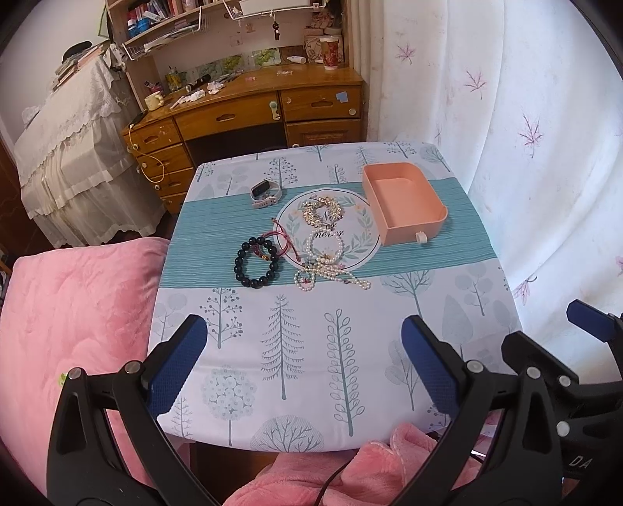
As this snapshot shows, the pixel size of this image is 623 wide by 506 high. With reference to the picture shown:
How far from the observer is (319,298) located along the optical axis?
35.5 cm

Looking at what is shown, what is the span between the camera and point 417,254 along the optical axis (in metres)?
0.38

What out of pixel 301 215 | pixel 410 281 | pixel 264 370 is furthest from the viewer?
pixel 301 215

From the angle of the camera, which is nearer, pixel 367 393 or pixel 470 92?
pixel 367 393

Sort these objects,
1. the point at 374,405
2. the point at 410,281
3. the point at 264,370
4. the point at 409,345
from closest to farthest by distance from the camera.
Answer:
the point at 409,345 → the point at 374,405 → the point at 264,370 → the point at 410,281

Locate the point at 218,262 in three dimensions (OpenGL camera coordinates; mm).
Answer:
(-152, -30, -409)

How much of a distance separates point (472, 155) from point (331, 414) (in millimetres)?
607

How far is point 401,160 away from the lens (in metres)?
0.54

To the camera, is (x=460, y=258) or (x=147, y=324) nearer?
(x=460, y=258)

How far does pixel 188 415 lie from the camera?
25.6 cm

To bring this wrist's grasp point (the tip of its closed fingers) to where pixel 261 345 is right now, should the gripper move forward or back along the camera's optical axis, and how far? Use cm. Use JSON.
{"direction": "forward", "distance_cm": 18.9}

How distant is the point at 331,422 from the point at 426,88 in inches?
33.17

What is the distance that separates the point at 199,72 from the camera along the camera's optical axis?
1.15 metres

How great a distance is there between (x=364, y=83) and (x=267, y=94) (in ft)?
1.38

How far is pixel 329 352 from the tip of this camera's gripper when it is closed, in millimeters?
212

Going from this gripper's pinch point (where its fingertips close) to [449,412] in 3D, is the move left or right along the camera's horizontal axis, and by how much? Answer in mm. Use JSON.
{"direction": "right", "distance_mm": 55}

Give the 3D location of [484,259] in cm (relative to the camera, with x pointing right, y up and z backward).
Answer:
(34.9, -2.6, -35.9)

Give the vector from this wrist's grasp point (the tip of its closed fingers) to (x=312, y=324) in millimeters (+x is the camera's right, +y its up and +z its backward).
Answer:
(15, -79, -202)

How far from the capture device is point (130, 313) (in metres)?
0.50

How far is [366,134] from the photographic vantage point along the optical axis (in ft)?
3.21

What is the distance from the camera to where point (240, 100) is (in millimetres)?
863

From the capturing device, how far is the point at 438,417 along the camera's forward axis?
0.23 metres

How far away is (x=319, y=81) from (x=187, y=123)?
24.77 inches

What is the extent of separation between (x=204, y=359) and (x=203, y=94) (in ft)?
3.63

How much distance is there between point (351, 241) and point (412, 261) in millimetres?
114

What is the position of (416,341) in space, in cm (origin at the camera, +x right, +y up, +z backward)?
(5.4, -4.6, -9.7)

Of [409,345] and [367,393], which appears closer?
[409,345]
